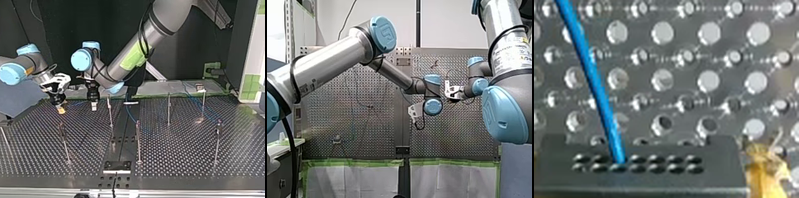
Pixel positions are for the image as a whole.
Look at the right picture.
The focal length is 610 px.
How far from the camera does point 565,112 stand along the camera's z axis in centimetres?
28.0

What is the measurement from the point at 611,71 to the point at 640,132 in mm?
30

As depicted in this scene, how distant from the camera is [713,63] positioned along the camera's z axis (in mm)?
263

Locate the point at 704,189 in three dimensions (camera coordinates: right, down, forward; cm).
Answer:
(0.8, 1.8, 11.8)

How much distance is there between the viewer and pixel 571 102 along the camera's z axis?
0.914 feet

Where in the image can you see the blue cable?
(563, 4)

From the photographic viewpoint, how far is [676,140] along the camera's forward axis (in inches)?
10.76

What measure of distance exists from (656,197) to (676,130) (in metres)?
0.154

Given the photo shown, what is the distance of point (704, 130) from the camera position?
0.884 feet

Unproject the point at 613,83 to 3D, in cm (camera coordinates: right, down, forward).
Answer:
(-2.4, -0.7, 27.4)

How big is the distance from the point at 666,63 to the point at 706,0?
31mm

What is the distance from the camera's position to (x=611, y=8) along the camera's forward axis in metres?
0.266

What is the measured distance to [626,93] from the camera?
27.2 cm

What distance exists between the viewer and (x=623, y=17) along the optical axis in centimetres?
26.6

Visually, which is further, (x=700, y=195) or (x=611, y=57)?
(x=611, y=57)

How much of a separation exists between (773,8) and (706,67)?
0.036 metres

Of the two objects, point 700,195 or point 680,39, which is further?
point 680,39
